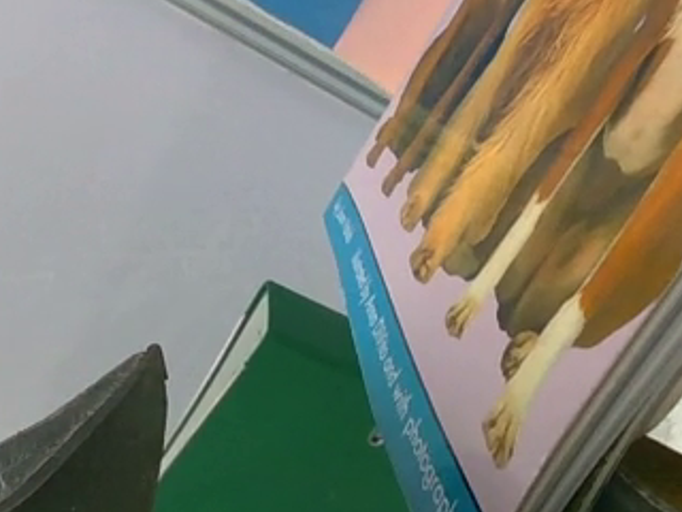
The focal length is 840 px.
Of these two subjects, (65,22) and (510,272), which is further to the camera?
(65,22)

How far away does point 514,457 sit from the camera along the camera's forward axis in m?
0.100

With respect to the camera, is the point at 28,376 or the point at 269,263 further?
the point at 269,263

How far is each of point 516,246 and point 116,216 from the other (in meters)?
0.790

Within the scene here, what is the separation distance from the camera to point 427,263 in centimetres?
15.0

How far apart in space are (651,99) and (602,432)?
0.143ft

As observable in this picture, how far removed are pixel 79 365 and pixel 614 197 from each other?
2.706 ft

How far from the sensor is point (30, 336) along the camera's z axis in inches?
33.22

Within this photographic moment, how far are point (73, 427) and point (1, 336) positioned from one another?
0.791 m

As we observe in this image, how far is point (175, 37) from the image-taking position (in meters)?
0.879

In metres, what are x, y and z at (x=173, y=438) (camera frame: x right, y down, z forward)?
(-0.132, 0.144, 0.657)

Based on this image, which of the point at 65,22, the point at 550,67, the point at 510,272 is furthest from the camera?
the point at 65,22

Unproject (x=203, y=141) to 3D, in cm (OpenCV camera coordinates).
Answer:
(-14.7, -12.3, 89.5)

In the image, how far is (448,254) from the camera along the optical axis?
0.143 m

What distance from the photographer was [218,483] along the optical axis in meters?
0.646

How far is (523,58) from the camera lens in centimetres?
15.3

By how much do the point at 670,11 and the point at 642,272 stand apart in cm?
4.2

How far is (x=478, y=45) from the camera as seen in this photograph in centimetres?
18.0

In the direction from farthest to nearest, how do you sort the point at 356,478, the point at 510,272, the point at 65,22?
the point at 65,22
the point at 356,478
the point at 510,272

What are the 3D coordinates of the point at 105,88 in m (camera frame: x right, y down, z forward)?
(-0.243, -0.173, 0.858)

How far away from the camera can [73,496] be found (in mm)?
98

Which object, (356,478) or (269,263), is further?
(269,263)
